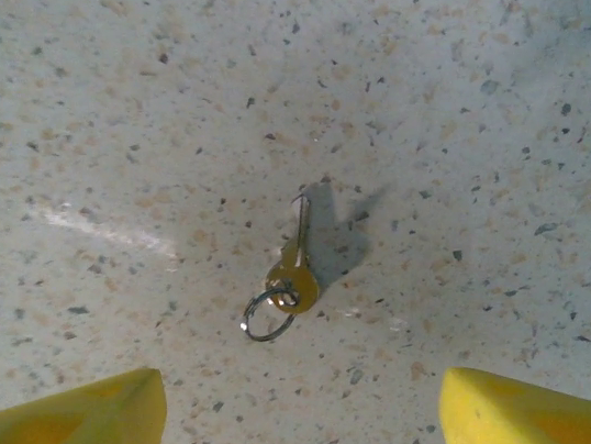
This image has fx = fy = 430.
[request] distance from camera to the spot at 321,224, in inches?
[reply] Maybe 4.2 inches.
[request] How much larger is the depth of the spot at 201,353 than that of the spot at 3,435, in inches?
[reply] 2.1 inches.
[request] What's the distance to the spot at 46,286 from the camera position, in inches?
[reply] I'd say 4.6 inches.
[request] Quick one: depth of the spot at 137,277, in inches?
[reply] That's 4.5 inches.
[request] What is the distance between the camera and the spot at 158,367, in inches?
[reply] Estimated at 4.8 inches.
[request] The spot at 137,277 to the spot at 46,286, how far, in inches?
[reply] I get 1.0 inches.
